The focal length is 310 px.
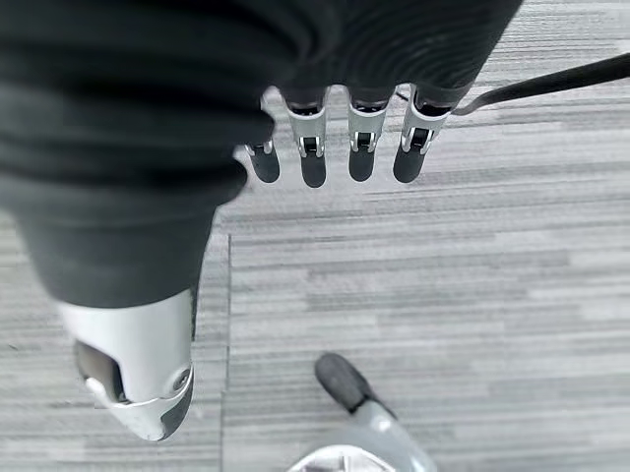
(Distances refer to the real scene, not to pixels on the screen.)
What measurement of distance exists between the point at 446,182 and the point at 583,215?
26.9 centimetres

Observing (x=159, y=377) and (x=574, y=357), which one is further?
(x=574, y=357)

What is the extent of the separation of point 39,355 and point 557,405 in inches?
38.11

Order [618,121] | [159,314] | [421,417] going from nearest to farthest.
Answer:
[159,314], [421,417], [618,121]

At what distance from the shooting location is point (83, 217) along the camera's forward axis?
0.171 feet

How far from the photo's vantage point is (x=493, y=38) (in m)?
0.074

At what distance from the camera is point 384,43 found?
67 millimetres

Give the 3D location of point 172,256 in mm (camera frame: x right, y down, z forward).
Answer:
(-26, 1, 64)

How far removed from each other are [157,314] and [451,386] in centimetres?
62.4

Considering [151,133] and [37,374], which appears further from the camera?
[37,374]

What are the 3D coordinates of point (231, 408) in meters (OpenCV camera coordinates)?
(-0.127, 0.293, 0.575)

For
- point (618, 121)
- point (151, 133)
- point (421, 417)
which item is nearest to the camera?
point (151, 133)

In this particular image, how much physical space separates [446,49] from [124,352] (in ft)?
0.334

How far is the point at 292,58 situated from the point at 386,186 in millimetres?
604

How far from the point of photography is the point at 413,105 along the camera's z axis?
0.122m

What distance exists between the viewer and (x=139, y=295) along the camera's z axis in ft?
0.209

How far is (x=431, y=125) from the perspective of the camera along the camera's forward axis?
0.442 ft

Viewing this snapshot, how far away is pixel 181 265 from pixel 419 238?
1.979ft

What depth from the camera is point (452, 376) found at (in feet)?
1.857

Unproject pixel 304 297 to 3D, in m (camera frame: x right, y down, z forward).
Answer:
(0.008, 0.092, 0.600)

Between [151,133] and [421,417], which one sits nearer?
[151,133]

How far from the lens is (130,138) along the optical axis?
0.159ft

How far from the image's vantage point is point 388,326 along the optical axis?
1.919 ft
